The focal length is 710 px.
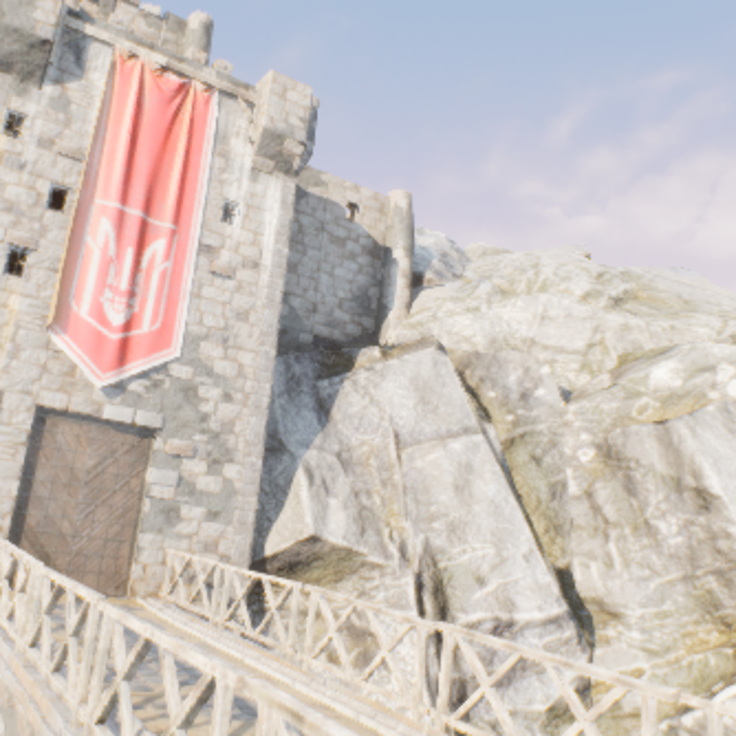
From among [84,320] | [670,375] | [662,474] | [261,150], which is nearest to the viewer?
[84,320]

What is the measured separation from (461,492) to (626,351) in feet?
26.3

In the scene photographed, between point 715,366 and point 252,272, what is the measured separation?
13.9 m

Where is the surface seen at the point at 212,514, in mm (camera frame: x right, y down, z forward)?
(-3976, 3650, 17680)

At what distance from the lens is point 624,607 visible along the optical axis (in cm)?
1988

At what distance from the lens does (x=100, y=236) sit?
16.4 meters

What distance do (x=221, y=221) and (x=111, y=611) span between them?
14.0 m

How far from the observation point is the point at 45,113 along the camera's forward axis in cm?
1607

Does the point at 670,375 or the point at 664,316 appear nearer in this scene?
the point at 670,375

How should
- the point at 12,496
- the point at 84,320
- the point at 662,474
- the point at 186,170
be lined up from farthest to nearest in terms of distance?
the point at 662,474
the point at 186,170
the point at 84,320
the point at 12,496

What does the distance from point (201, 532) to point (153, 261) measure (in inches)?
273

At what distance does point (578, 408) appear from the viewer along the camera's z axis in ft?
78.0

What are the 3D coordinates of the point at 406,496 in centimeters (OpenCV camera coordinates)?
(94, 356, 2071)

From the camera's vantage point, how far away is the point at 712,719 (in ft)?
21.6

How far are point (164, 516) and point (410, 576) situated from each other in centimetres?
671

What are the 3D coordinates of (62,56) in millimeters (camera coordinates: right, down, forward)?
(-7797, -8004, 16491)

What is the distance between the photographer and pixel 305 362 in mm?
23185

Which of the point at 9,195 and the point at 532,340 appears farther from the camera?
the point at 532,340

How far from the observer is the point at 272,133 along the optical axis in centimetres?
1959

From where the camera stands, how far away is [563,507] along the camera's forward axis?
22017 millimetres

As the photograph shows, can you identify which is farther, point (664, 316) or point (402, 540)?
point (664, 316)

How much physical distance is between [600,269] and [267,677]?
2192 centimetres

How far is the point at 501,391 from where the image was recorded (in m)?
24.2
